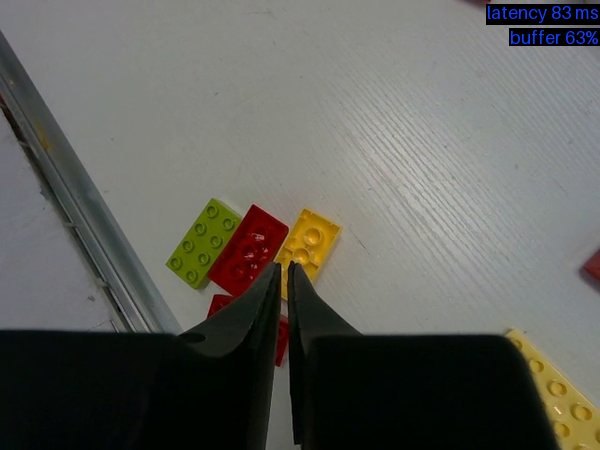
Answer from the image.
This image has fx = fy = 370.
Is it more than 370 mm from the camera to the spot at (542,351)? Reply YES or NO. NO
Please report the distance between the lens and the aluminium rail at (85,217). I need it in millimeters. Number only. 323
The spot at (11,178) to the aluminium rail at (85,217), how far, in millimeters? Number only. 83
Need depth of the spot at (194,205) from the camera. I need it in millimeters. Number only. 301
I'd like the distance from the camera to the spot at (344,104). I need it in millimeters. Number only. 283
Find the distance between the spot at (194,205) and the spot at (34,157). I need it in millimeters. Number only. 172
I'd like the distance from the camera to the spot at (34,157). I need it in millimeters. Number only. 338
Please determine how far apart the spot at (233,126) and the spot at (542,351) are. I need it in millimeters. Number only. 279
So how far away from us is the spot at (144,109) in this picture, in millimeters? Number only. 317
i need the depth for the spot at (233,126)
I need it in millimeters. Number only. 300
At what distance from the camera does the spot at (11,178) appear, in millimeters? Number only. 332
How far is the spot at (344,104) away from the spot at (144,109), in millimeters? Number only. 173
